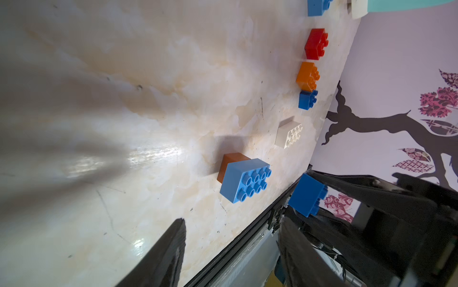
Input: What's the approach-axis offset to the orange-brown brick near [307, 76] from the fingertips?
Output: I'd say 21 cm.
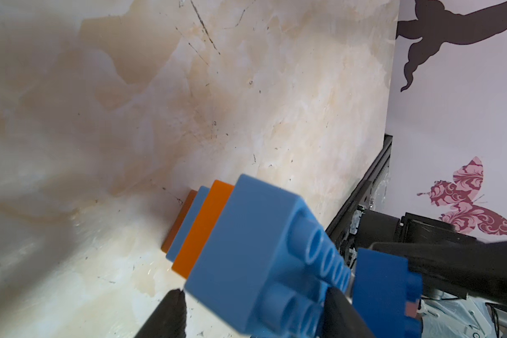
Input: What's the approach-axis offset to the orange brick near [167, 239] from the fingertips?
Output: I'd say 4 cm.
